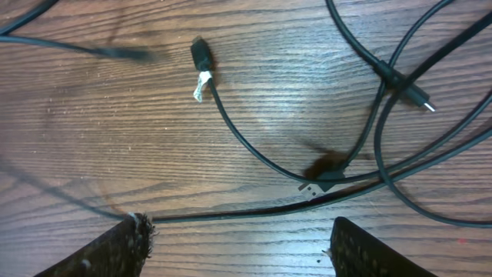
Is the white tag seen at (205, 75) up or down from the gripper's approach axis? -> up
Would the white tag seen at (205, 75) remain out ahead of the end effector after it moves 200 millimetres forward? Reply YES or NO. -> NO
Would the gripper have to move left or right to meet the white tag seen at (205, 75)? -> left
